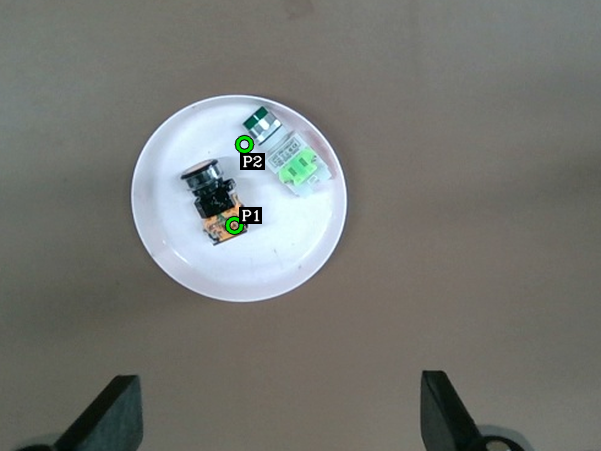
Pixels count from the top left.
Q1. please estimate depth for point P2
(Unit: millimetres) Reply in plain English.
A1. Roughly 412 millimeters.

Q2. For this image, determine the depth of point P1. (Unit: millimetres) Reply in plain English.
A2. The depth is 407 millimeters.

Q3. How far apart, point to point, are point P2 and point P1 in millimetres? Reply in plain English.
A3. Roughly 71 millimeters in a straight line.

